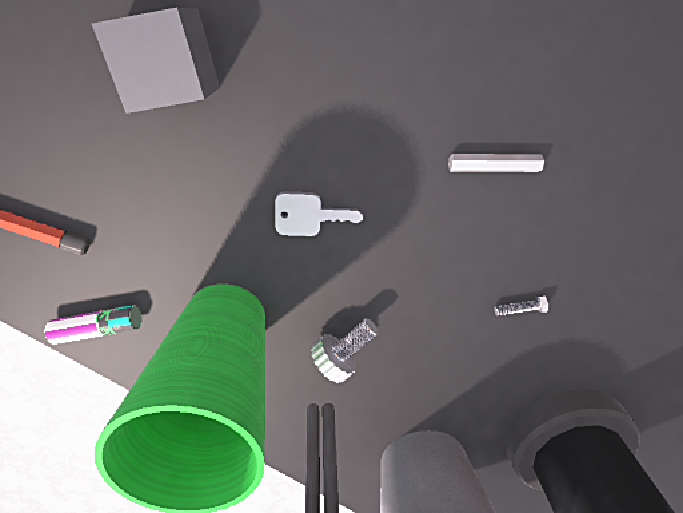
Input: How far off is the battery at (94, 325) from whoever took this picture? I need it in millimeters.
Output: about 248 millimeters
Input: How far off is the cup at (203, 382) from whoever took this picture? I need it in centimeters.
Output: about 17.7 centimeters
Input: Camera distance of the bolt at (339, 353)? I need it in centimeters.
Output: about 26.0 centimeters
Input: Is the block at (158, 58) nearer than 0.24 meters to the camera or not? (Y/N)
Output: Y
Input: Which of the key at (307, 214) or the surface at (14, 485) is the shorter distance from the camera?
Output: the key at (307, 214)
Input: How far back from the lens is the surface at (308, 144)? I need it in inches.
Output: about 8.6 inches
